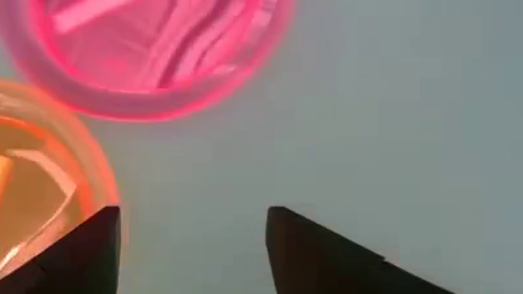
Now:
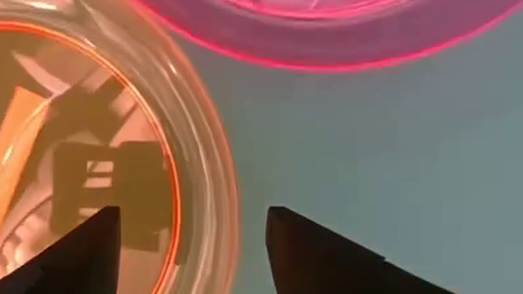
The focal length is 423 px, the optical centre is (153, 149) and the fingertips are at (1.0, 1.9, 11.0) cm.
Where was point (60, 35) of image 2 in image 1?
[13, 121]
